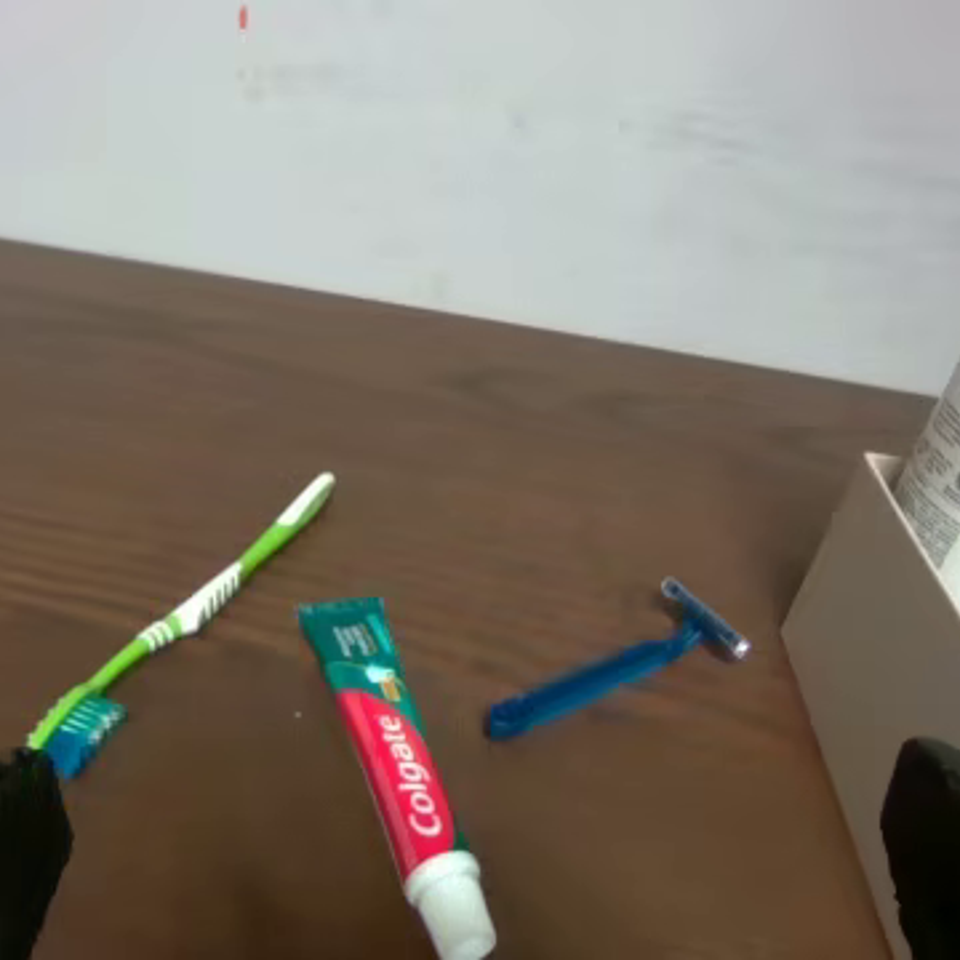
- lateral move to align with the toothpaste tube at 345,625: left: 4.0 centimeters
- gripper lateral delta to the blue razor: right: 4.1 centimeters
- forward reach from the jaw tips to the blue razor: 17.9 centimeters
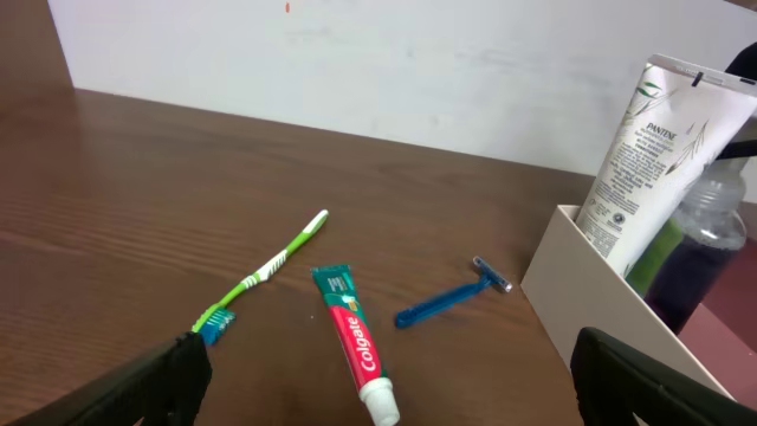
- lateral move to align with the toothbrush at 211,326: left: 12.1 centimeters
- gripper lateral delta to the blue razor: right: 5.0 centimeters
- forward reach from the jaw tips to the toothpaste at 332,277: 19.7 centimeters
